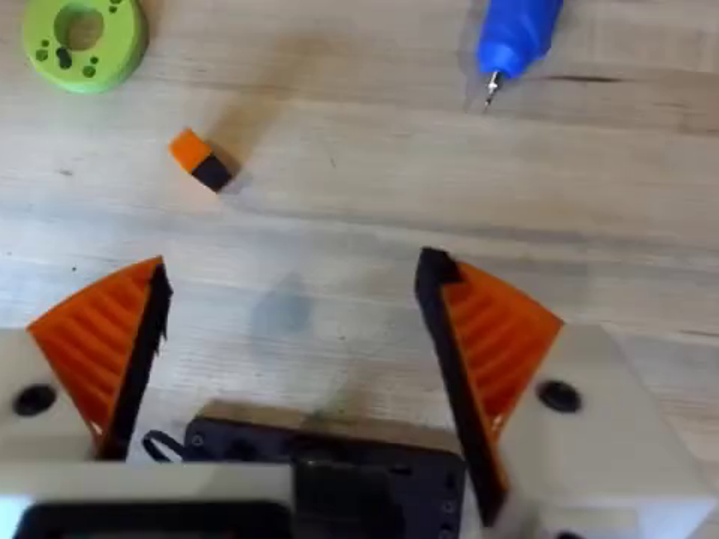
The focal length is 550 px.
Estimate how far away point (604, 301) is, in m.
0.41
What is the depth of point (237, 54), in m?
0.43
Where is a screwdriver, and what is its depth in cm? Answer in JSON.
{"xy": [531, 27], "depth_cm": 37.7}
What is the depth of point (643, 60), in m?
0.41
